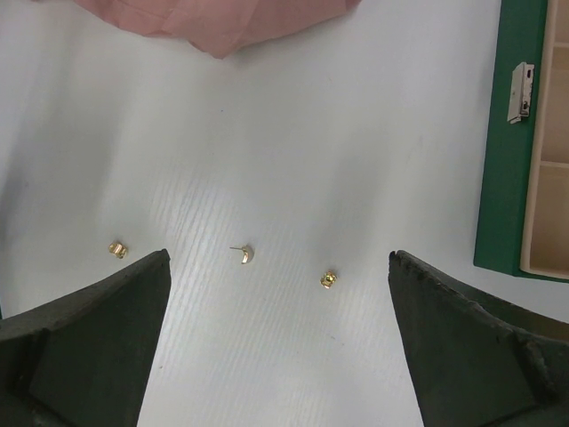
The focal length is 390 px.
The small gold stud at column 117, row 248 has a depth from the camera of 12.0 in.
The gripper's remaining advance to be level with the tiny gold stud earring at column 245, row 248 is 3.4 in.
